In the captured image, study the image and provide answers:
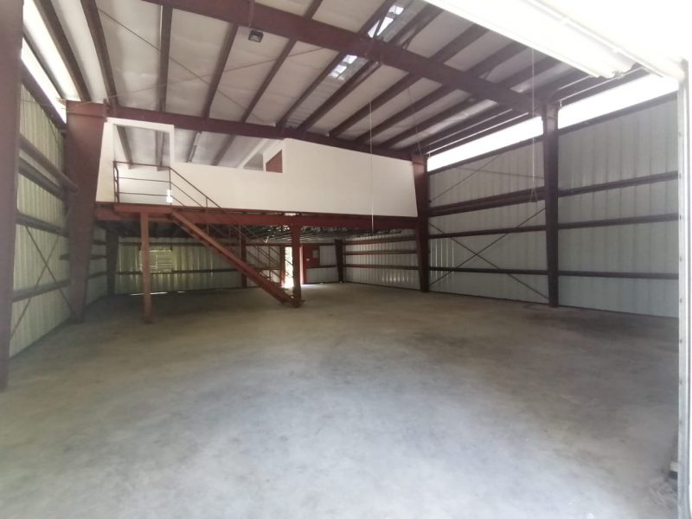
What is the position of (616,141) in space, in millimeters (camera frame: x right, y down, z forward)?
(7022, -3067, 8328)

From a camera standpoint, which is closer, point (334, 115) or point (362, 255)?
point (334, 115)

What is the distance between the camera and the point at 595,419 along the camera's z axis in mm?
3188

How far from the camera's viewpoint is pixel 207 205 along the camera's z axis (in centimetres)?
920

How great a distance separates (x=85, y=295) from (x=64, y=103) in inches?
182

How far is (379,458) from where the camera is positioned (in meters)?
2.61

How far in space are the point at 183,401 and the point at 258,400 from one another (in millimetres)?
847

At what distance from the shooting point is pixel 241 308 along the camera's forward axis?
10273 millimetres

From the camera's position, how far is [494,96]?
27.0 feet

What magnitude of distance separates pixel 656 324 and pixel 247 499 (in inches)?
351

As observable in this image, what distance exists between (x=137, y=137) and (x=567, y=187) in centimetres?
1461

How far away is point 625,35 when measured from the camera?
1.60m

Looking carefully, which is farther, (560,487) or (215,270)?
(215,270)

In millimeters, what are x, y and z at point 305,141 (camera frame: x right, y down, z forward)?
(-1407, -4132, 11219)

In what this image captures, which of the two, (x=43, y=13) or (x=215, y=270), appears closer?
(x=43, y=13)

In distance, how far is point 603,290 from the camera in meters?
8.67

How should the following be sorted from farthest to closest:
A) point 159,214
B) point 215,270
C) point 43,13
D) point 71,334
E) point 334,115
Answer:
point 215,270
point 334,115
point 159,214
point 71,334
point 43,13

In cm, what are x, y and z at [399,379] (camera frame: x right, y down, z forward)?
(71, 161, 430)

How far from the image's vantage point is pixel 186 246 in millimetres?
15383

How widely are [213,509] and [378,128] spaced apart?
11369 millimetres

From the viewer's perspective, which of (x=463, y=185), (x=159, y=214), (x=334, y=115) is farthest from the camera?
(x=463, y=185)

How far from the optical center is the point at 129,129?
36.4ft

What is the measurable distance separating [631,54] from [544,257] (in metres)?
9.50
